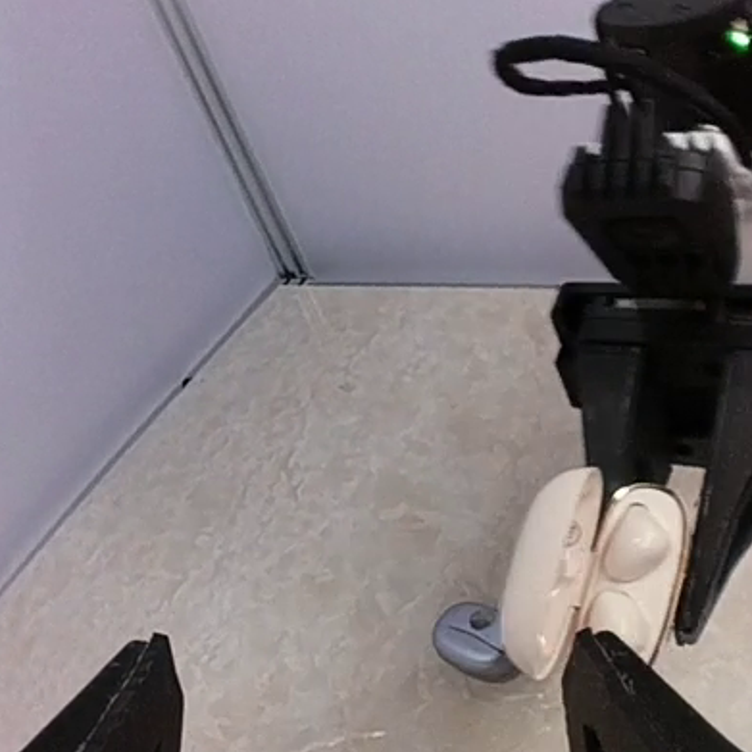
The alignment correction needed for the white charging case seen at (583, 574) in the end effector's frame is 5 cm right and 3 cm down.
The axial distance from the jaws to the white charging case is 5 cm.
